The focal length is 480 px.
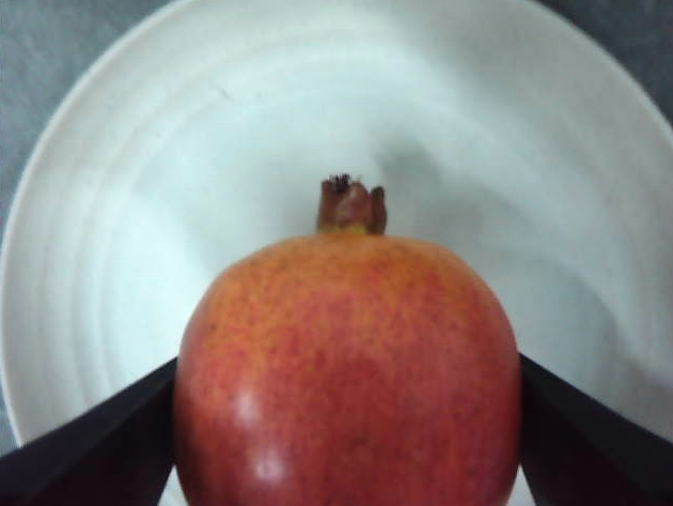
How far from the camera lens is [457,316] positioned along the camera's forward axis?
8.8 cm

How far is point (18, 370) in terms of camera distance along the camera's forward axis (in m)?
0.166

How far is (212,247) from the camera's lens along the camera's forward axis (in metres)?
0.158

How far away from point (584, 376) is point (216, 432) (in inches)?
4.32

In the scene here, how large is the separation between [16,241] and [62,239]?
0.015 meters

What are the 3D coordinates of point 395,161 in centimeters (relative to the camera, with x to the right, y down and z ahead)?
(1.8, -2.8, 14.7)

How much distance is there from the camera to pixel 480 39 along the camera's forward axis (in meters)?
0.140

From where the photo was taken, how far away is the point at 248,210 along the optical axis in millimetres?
155

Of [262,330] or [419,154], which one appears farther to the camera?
[419,154]

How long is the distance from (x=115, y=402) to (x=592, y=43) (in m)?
0.146

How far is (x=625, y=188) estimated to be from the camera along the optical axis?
0.449ft

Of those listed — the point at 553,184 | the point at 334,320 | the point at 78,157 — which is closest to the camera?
the point at 334,320

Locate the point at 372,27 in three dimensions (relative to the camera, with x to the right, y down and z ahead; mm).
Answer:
(11, -67, 144)

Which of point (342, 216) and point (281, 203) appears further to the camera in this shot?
point (281, 203)

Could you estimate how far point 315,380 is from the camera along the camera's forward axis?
8.0 cm

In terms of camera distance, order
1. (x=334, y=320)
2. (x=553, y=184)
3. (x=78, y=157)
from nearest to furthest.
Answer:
(x=334, y=320) < (x=553, y=184) < (x=78, y=157)

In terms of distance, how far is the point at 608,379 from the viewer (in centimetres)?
14.0

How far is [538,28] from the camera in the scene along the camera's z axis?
5.39 inches

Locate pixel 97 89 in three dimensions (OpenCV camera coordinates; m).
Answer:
(-0.078, -0.053, 0.160)

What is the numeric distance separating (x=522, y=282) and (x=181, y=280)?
0.108 meters

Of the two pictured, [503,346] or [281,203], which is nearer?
[503,346]
